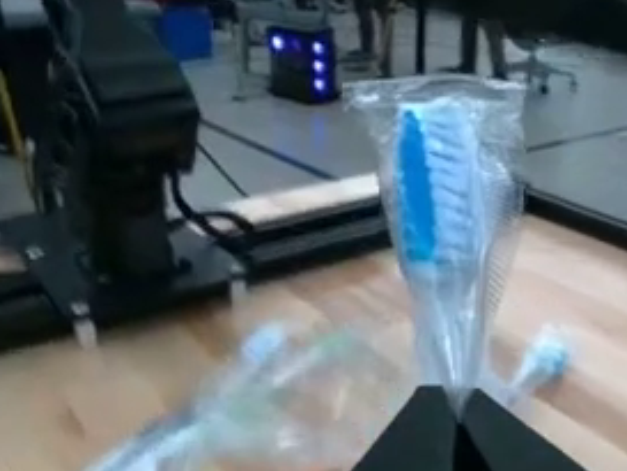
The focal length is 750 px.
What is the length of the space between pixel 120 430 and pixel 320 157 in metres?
3.712

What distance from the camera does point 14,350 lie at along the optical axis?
47.1cm

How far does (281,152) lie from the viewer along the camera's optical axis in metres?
4.167

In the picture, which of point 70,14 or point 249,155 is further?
point 249,155

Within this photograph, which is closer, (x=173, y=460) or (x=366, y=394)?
(x=173, y=460)

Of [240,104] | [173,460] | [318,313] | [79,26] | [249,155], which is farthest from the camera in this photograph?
[240,104]

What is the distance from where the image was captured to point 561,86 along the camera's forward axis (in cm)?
572.5

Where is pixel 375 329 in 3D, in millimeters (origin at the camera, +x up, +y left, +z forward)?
(-62, -42, 489)

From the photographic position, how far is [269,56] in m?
5.682

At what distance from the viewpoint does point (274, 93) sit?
5585mm

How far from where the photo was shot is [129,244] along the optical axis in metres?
0.500

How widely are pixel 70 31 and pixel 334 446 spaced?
0.938 feet

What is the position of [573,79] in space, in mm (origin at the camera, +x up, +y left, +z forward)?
(1260, -2103, 5952)

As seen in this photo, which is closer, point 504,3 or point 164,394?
point 504,3

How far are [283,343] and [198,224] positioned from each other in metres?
0.149

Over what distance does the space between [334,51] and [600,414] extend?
5.072m

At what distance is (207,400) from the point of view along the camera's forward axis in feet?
1.355

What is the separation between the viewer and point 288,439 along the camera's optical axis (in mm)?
380

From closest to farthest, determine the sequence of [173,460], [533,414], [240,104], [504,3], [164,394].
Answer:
[504,3] → [173,460] → [533,414] → [164,394] → [240,104]

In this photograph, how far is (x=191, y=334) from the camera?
1.601 feet

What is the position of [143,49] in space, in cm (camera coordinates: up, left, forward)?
(11.2, 10.1, 47.0)

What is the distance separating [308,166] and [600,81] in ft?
10.369

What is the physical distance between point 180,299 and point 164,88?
137 millimetres
